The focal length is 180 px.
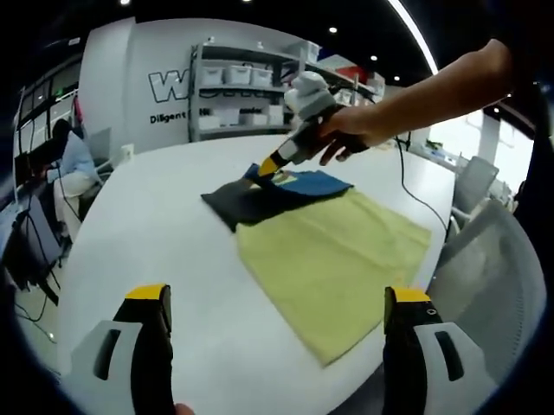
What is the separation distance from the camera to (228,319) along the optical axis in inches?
6.43

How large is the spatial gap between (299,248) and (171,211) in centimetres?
26.2

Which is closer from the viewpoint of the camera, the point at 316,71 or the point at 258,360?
the point at 258,360

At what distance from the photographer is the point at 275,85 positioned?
270.7 centimetres

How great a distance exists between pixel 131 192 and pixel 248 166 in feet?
1.261

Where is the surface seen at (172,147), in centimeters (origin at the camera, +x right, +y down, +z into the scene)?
(-60.3, -33.3, 86.4)

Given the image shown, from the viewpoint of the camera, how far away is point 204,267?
0.222 m

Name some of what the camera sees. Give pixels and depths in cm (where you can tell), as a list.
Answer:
- grey chair (485, 268)
- garment (267, 192)
- yellow template (333, 259): 25.1 cm

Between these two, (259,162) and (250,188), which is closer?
(250,188)

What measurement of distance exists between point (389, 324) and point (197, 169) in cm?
60.1

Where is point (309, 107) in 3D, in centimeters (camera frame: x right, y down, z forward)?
(4.3, -14.9, 24.5)

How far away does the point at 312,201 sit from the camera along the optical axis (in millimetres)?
402

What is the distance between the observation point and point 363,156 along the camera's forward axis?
92.6 cm

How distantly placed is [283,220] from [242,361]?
0.792 feet

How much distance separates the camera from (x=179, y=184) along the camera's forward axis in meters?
0.443

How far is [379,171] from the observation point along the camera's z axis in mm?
690

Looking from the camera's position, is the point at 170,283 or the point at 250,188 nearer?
the point at 170,283

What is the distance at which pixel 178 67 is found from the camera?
1.692 metres
